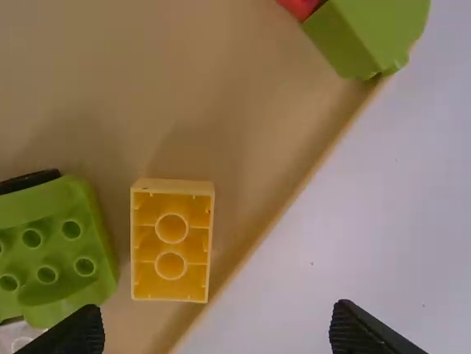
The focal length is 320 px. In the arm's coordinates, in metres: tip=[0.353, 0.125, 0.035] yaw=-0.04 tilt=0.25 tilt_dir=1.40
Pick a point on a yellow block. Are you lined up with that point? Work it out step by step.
Yellow block: pixel (170, 240)
Where the gripper would land: (215, 263)
Gap right in the picture ≈ -0.018 m
Gap up in the picture ≈ 0.011 m
Picture right, in the arm's axes = (cos(yaw), sin(yaw)) = (cos(-0.04), sin(-0.04)) = (0.999, -0.040)
Picture up, in the arm's axes = (-sin(yaw), cos(yaw)) = (0.040, 0.999)
Move = gap right · picture right + gap up · picture up = -0.018 · (0.999, -0.040) + 0.011 · (0.040, 0.999) = (-0.018, 0.012) m
Target = tip + move = (0.353, 0.125) + (-0.018, 0.012) = (0.335, 0.137) m
Length of the move = √((-0.018)² + 0.012²) = 0.022 m
Lined up (within 0.02 m)? 0.022 ≥ 0.02, so no
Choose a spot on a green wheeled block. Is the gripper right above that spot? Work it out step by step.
Green wheeled block: pixel (32, 249)
Where the gripper would land: (215, 263)
Gap right in the picture ≈ -0.073 m
Gap up in the picture ≈ 0.008 m
Picture right, in the arm's axes = (cos(yaw), sin(yaw)) = (cos(-0.04), sin(-0.04)) = (0.999, -0.040)
Picture up, in the arm's axes = (-sin(yaw), cos(yaw)) = (0.040, 0.999)
Move = gap right · picture right + gap up · picture up = -0.073 · (0.999, -0.040) + 0.008 · (0.040, 0.999) = (-0.073, 0.011) m
Target = tip + move = (0.353, 0.125) + (-0.073, 0.011) = (0.280, 0.136) m
Length of the move = √((-0.073)² + 0.011²) = 0.074 m
Lined up (within 0.02 m)? 0.074 ≥ 0.02, so no
